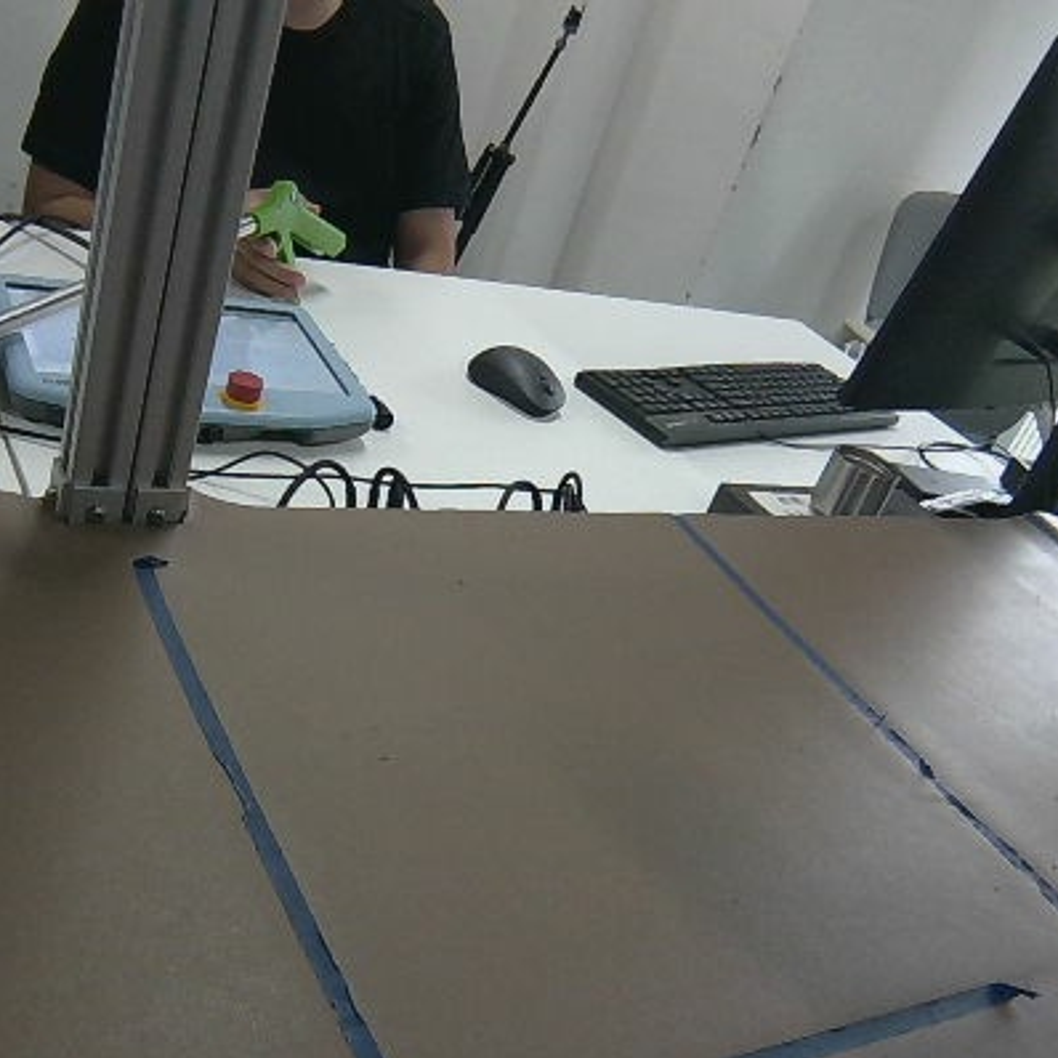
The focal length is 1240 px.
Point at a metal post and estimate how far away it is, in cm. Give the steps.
Position in the image: (192, 54)
Endpoints: (94, 250), (226, 269)
Size in the image = sqrt((226 - 94)**2 + (269 - 250)**2) = 133 px
Physical size ~ 6.1 cm
Depth = focal length * physical size / size in the image = 1240 * 6.1 / 133 = 56.9 cm
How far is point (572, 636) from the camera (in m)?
0.700
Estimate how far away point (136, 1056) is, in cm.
40.9
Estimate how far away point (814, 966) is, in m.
0.538
